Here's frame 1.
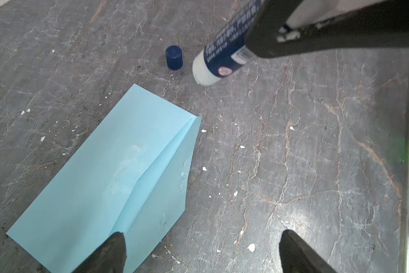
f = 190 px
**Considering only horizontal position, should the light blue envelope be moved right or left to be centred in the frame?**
Right.

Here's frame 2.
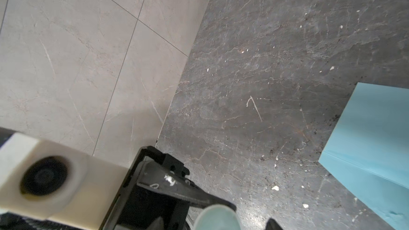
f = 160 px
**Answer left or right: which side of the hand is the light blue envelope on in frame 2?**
Right.

